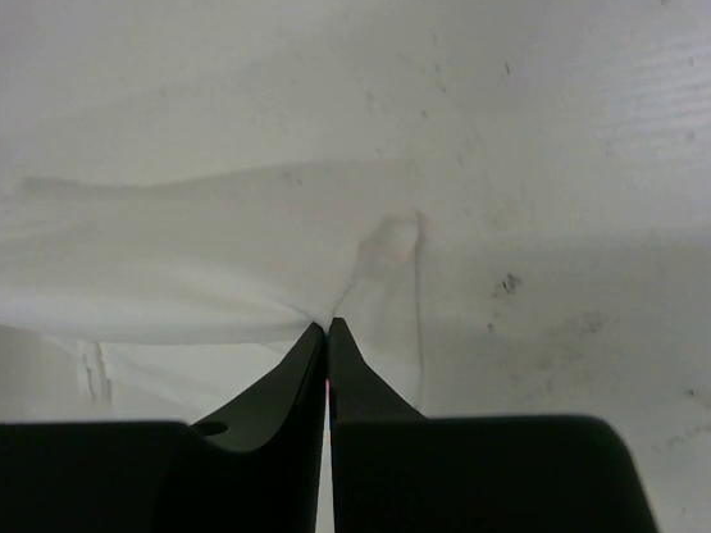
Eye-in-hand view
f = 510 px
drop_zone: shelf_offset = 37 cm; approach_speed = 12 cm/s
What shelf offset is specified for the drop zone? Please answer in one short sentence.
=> The specified shelf offset is 37 cm.
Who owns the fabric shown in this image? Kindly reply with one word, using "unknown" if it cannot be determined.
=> Unknown
Is it the case that the point at (574, 317) is closer to the camera than the point at (223, 355)?
=> yes
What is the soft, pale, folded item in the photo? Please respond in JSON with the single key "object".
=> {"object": "cloth"}
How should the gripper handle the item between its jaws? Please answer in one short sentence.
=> It should pinch the fabric gently and lift it slowly to avoid pulling or snagging it.
